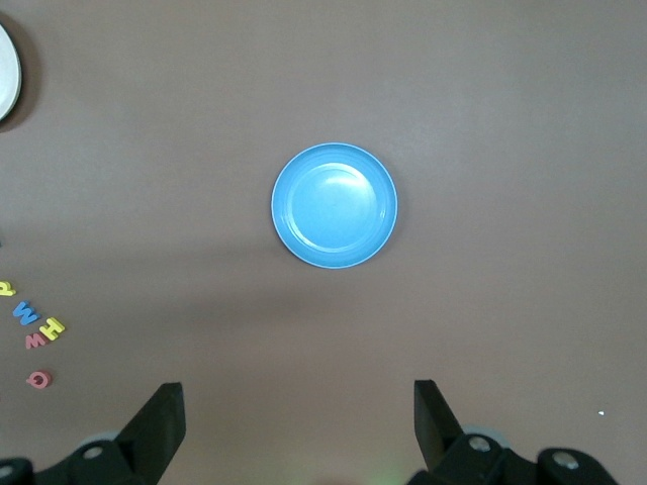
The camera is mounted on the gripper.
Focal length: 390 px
Q: How far apart, point to point, are the point at column 14, row 393 and the point at column 123, row 355, in inches?
A: About 8.8 inches.
Q: Estimate the camera's range to the point at column 497, row 404. I need it in inches.
A: About 26.7 inches.
Q: Estimate how far from the lens the point at column 347, row 204 is. I need it in inches.
A: About 24.8 inches.
Q: So how far away from us is the point at column 14, row 393 in this picture, in inches?
A: About 28.0 inches.
Q: Say the depth of the point at column 575, row 173. I need it in inches.
A: About 24.2 inches.
Q: Tell me the distance from the camera to the point at column 123, row 355. I need it in inches.
A: About 27.2 inches.
Q: What's the distance to the point at column 464, row 254 from the camera position, in inches?
A: About 25.2 inches.
